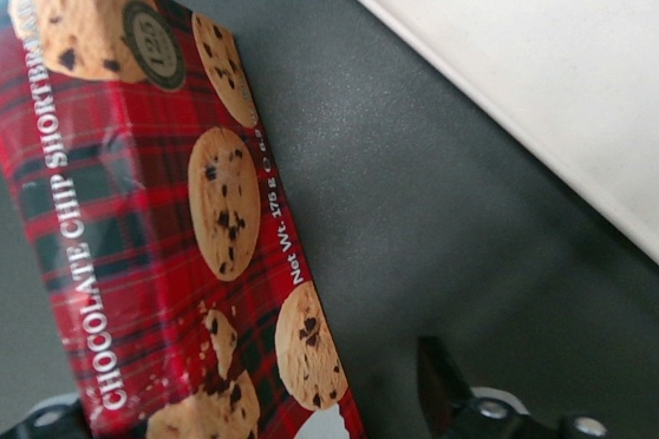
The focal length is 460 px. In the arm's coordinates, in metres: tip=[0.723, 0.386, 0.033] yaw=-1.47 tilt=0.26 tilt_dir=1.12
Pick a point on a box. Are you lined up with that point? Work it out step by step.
Box: pixel (128, 133)
Going straight down, the gripper lands at: (282, 340)
Gap right in the picture ~ -0.019 m
Gap up in the picture ~ 0.069 m
Picture right, in the arm's axes = (cos(yaw), sin(yaw)) = (cos(-1.47), sin(-1.47)) = (0.101, -0.995)
Picture up, in the arm's axes = (-sin(yaw), cos(yaw)) = (0.995, 0.101)
Move = gap right * picture right + gap up * picture up = -0.019 * (0.101, -0.995) + 0.069 * (0.995, 0.101) = (0.067, 0.026) m
Target = tip + move = (0.723, 0.386) + (0.067, 0.026) = (0.790, 0.412) m
Length of the move = sqrt(0.067**2 + 0.026**2) = 0.072 m
Lined up (within 0.02 m)? 0.072 >= 0.02, so no
